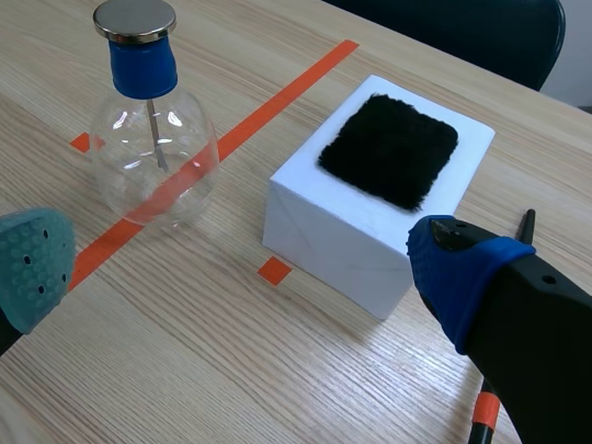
For this image, is pixel (x=52, y=157) less than 700 mm away from the camera? Return a boolean.
True
Please identify which of pixel (x=248, y=170) and pixel (x=110, y=409) is nearest the camera.
Pixel (x=110, y=409) is the nearer one.
camera distance: pixel (x=314, y=32) less than pixel (x=308, y=113)? Return a boolean.
False
